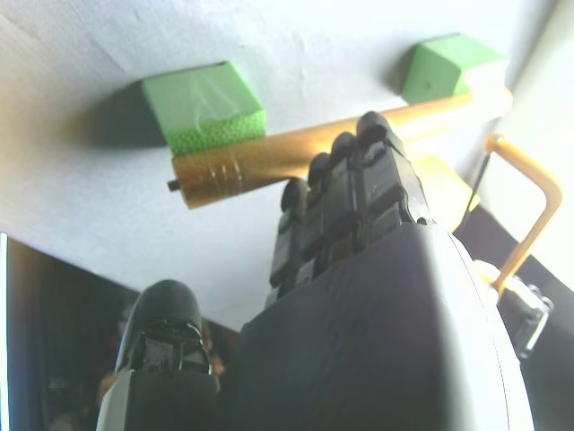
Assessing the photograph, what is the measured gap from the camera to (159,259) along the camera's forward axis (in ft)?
1.066

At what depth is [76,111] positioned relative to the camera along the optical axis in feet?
0.524

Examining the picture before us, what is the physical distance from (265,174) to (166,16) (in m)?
0.090

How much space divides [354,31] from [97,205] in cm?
22.3

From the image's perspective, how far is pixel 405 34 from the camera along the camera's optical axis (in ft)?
0.730

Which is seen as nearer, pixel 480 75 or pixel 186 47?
pixel 186 47

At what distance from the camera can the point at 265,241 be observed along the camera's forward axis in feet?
1.366

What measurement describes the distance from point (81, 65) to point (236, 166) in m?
0.092

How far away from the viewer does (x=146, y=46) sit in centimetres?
14.9

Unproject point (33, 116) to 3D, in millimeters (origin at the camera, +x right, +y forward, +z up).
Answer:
(-143, 151, 59)

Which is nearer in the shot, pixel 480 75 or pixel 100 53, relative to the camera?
pixel 100 53

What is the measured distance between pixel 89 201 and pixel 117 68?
10.7 centimetres

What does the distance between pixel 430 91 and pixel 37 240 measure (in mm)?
328

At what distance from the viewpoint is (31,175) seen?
0.578 feet

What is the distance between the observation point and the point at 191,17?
14.8cm

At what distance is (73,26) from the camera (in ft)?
0.424

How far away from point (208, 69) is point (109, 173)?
0.339 ft

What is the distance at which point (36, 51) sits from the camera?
13.0 centimetres

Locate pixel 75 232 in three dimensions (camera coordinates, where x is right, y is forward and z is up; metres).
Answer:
(-0.183, 0.231, -0.002)

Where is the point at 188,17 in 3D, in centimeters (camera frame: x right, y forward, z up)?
(-6.0, 14.7, 10.7)

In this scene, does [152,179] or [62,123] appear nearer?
[62,123]
